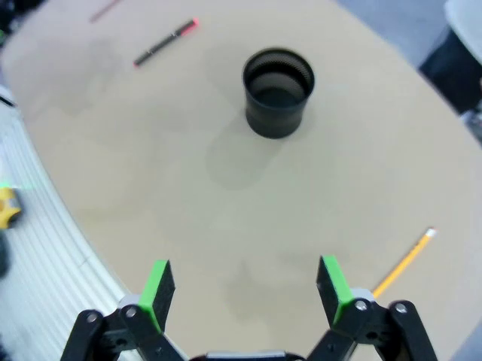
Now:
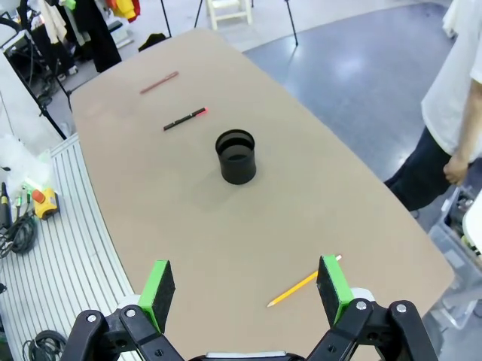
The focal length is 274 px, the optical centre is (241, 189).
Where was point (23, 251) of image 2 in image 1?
[3, 274]
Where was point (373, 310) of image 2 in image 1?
on the gripper
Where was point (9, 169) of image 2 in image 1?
out of view
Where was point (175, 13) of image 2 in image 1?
out of view
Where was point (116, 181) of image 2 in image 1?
[81, 163]
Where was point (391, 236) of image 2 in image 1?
[476, 191]
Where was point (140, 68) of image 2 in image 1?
out of view
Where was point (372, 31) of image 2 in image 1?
out of view
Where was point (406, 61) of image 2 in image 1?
out of view
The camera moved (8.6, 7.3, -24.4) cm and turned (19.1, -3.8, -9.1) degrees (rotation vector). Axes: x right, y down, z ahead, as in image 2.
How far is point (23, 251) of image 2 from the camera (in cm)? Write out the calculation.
Match in image 1: (3, 274)
Lens distortion: too large to triangulate
Depth by eye ≈ 70.0 cm
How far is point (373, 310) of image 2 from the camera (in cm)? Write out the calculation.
Match in image 1: it moves with the camera, so can't triangulate
Depth by eye ≈ 9.2 cm
